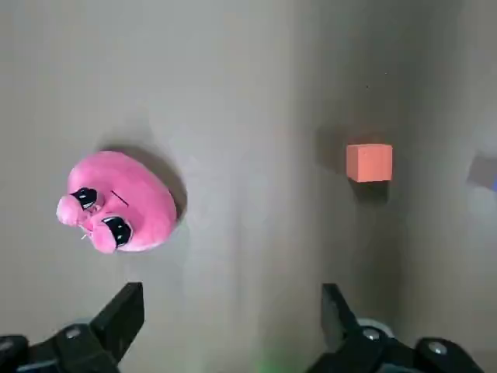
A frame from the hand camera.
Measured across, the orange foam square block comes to seventy-seven millimetres.
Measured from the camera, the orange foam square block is five hundred eighteen millimetres away.
